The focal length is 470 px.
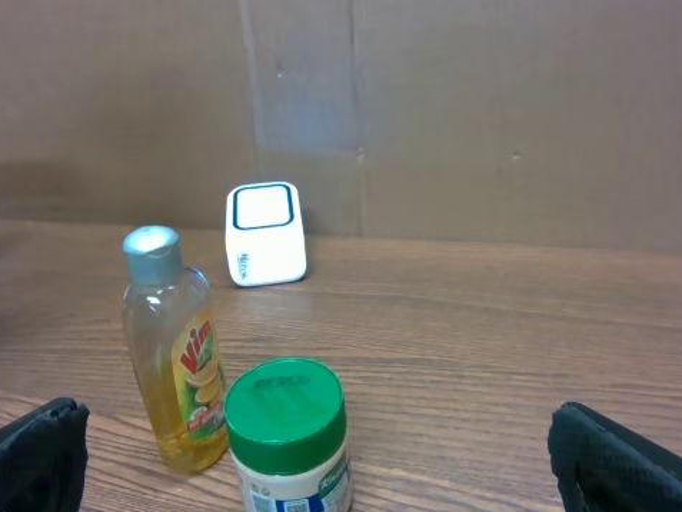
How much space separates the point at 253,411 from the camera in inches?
9.64

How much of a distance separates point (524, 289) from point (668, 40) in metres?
0.288

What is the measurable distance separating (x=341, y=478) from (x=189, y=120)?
0.565 metres

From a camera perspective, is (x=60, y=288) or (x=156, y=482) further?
(x=60, y=288)

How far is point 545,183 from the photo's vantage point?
0.565 meters

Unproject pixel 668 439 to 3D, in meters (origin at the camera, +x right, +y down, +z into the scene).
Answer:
(0.219, 0.123, 0.314)

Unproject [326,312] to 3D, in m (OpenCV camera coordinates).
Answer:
(-0.015, 0.059, 0.482)

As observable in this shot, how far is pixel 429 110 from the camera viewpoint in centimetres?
56.5

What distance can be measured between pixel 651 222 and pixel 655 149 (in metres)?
0.087

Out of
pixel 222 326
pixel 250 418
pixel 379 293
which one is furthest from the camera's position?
pixel 379 293

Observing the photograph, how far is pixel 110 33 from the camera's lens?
0.639m

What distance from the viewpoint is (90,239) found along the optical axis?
71.6 centimetres

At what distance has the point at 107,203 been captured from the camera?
2.545 feet

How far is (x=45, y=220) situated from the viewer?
0.814m

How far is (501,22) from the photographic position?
1.651 feet

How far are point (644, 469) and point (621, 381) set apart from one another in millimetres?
351

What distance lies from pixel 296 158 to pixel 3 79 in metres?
0.513

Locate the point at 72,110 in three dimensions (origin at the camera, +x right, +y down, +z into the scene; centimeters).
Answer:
(-42.4, -22.9, 71.5)

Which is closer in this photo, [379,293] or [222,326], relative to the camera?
[222,326]

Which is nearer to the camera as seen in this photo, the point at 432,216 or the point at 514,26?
the point at 514,26

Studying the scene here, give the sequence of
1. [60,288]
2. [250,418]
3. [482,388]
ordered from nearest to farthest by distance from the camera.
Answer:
[250,418], [482,388], [60,288]

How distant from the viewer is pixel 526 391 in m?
0.362

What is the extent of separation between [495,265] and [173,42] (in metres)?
0.513
